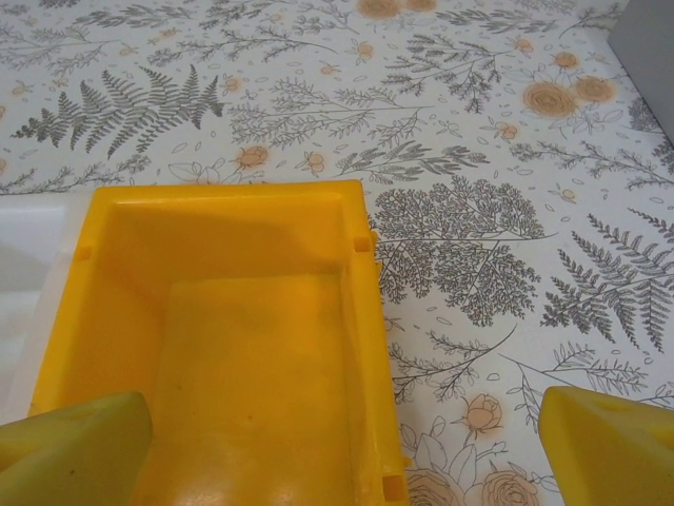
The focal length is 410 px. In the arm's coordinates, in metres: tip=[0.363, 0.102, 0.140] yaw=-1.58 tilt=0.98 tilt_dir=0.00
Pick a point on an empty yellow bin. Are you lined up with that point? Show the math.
Empty yellow bin: pixel (253, 316)
Going straight down, the gripper lands at: (347, 455)
Offset right in the picture ≈ -0.052 m
Offset up in the picture ≈ 0.073 m
Picture right, in the arm's axes = (cos(yaw), sin(yaw)) = (cos(-1.58), sin(-1.58)) = (-0.009, -1.000)
Picture up, in the arm's axes = (-sin(yaw), cos(yaw)) = (1.000, -0.009)
Move = offset right · picture right + offset up · picture up = -0.052 · (-0.009, -1.000) + 0.073 · (1.000, -0.009) = (0.073, 0.051) m
Target = tip + move = (0.363, 0.102) + (0.073, 0.051) = (0.436, 0.153) m
Distance to move = √(0.073² + 0.051²) = 0.089 m
Lined up (within 0.02 m)? 0.089 ≥ 0.02, so no
